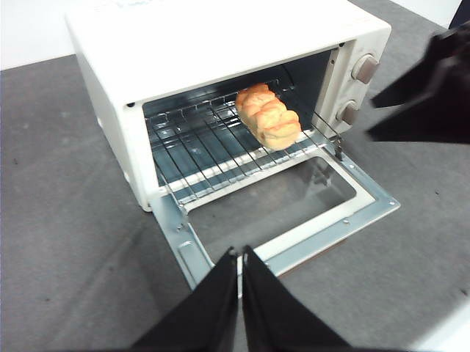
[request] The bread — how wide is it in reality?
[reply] Close to 5.8 cm.
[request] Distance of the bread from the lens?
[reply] It's roughly 42.5 cm from the lens.
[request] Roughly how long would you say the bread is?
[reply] close to 10.7 cm
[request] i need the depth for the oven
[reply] 36.6 cm from the camera.
